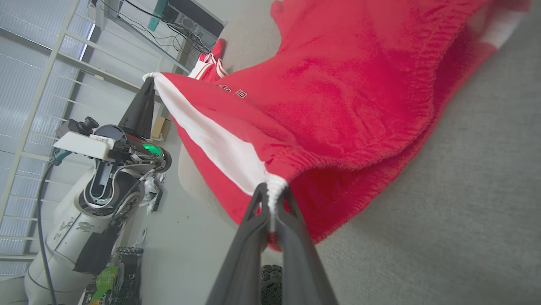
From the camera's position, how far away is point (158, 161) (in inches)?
11.05

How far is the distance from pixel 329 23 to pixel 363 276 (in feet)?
0.72

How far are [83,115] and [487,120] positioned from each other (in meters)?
2.44

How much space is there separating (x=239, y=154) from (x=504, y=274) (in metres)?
0.15

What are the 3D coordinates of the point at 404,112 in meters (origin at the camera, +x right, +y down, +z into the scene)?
(0.087, -0.038, 0.136)

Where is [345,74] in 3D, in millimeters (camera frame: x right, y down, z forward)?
(59, -77, 169)

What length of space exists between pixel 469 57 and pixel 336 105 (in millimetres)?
81

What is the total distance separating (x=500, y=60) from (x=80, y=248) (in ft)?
1.33

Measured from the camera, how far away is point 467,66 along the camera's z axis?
0.384 feet

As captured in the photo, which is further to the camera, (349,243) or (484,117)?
(349,243)

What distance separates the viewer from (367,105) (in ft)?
0.50

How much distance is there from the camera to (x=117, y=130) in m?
0.25

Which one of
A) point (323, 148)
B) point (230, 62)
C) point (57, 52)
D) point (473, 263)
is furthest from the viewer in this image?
point (57, 52)

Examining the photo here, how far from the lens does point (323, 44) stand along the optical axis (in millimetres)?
191

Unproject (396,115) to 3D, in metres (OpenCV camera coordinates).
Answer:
(0.084, -0.037, 0.140)

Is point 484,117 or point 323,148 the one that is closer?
point 484,117

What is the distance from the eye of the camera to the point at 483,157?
0.10m

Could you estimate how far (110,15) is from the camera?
110.8 centimetres

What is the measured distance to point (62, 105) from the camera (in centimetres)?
164.4

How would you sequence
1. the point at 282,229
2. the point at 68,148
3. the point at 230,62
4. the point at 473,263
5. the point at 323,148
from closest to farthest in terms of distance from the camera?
the point at 282,229 → the point at 473,263 → the point at 323,148 → the point at 68,148 → the point at 230,62

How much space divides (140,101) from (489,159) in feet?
1.11

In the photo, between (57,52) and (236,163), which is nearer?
(236,163)

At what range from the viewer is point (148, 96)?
0.27m
